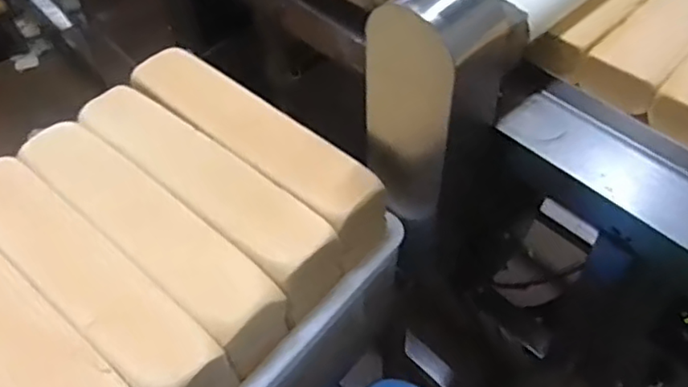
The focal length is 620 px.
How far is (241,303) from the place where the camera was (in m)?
0.56

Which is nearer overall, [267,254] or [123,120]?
[267,254]

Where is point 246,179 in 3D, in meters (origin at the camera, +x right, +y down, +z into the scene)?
(-0.099, -0.014, 0.628)

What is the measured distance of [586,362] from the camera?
0.80m

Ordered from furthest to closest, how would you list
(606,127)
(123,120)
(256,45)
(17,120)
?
(17,120) → (256,45) → (123,120) → (606,127)

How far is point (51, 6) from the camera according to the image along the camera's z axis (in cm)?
165.8

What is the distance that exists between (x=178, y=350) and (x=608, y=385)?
1.792 ft

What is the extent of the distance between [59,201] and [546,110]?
49.6 centimetres

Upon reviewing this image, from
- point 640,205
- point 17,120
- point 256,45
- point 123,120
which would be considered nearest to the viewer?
point 640,205

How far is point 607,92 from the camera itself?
0.61 metres

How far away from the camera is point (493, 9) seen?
0.50 metres

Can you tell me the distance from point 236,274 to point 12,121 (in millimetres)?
1586

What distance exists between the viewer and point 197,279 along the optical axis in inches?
22.42

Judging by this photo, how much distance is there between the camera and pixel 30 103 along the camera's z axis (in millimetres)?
1872

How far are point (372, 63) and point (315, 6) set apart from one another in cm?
22.8

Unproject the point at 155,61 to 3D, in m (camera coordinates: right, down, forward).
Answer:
(-0.226, -0.158, 0.745)

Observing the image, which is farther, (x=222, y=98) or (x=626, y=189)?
(x=222, y=98)

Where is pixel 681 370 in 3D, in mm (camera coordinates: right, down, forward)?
(354, 186, 654)

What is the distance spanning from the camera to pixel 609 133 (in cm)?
59.0

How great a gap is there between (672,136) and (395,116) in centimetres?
26.2

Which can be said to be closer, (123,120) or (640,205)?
(640,205)

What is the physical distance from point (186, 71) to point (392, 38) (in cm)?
30.2

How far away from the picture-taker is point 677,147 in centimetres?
55.8
